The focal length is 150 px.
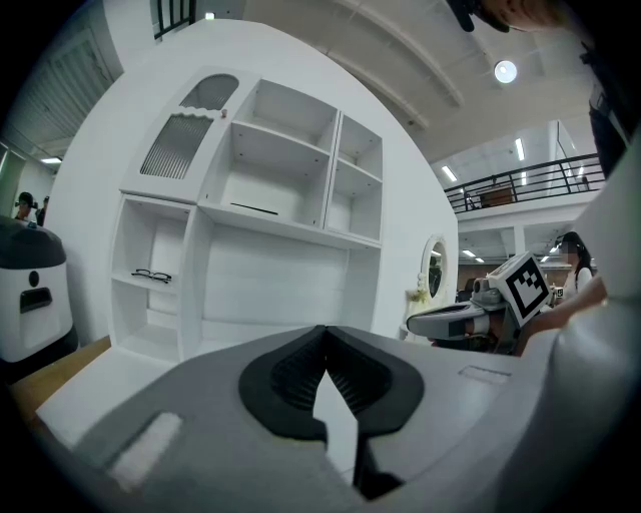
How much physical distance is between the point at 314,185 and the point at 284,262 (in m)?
0.38

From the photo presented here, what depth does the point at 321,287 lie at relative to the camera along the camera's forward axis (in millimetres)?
782

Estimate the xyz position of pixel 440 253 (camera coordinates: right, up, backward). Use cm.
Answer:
(130.8, -1.8, -143.5)

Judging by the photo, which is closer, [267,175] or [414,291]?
[267,175]

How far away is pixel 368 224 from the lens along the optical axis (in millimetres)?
722

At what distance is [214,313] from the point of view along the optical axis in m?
0.56

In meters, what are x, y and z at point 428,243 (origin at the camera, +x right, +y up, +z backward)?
(1.004, 0.080, -1.267)

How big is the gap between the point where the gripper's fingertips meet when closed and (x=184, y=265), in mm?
456

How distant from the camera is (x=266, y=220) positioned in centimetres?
45.1

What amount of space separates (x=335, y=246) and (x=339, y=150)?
2.040ft

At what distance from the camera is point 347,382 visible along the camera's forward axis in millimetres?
74

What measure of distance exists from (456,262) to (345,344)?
8.001 feet

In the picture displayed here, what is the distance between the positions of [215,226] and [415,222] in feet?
4.66

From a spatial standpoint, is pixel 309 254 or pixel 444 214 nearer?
pixel 309 254

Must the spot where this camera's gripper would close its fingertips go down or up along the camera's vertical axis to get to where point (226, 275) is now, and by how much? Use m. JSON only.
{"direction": "down", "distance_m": 0.046}

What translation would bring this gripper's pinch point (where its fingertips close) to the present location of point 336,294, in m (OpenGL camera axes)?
(0.068, -0.178, -0.709)

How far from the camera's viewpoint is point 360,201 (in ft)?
2.65

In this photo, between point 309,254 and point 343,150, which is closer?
point 309,254

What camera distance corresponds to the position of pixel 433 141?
3.31m

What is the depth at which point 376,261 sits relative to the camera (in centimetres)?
65.8

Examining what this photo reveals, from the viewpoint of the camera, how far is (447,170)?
3746mm

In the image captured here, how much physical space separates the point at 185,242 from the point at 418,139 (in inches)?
229.26

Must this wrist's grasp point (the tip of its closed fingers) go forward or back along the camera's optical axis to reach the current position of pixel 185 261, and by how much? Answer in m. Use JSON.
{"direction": "forward", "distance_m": 0.234}

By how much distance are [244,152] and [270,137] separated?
17.1 cm

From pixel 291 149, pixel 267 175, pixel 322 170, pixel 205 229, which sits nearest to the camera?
pixel 205 229

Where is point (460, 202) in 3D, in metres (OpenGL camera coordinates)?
(3.789, 1.363, -3.198)

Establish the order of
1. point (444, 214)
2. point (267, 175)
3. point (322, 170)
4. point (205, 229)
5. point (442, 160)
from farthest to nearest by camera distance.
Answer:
point (442, 160), point (444, 214), point (267, 175), point (322, 170), point (205, 229)
